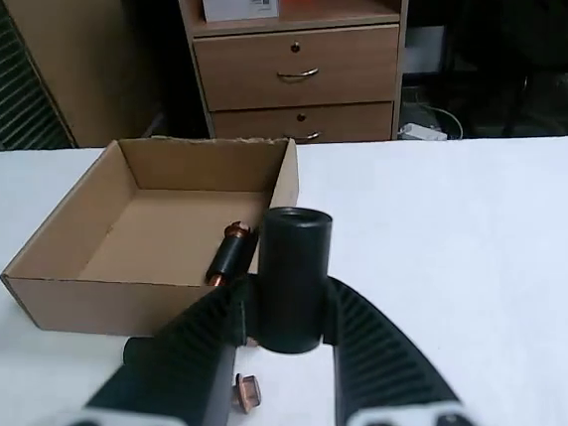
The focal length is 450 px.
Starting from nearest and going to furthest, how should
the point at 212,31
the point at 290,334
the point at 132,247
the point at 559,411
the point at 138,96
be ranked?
the point at 290,334
the point at 559,411
the point at 132,247
the point at 212,31
the point at 138,96

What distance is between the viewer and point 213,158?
0.374 m

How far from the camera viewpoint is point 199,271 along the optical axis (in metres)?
0.320

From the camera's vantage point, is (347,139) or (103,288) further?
(347,139)

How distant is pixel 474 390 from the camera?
0.234 meters

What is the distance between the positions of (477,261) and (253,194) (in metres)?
0.185

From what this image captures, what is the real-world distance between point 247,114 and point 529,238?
38.38 inches

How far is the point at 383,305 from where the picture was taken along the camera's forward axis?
0.931ft

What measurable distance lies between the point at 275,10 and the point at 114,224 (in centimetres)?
88.5

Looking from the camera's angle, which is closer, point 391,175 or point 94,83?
point 391,175

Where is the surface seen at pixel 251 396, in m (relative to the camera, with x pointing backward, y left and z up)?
(-0.231, 0.017, -0.095)

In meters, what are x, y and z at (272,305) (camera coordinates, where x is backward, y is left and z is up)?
(-0.120, 0.003, -0.025)

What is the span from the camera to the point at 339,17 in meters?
1.037

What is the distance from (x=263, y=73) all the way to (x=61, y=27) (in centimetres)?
52.6

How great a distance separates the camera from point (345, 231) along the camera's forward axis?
0.342 meters

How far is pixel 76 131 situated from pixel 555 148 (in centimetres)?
113.5

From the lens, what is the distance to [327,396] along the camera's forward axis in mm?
240

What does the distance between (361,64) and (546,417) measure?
0.981m

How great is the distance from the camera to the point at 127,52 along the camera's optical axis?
1.482m

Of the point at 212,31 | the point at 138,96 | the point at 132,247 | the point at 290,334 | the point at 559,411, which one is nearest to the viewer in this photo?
the point at 290,334

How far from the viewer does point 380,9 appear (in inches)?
41.37

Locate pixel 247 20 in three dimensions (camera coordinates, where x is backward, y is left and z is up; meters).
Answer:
(-1.107, 0.087, 0.468)

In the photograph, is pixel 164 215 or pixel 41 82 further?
pixel 41 82
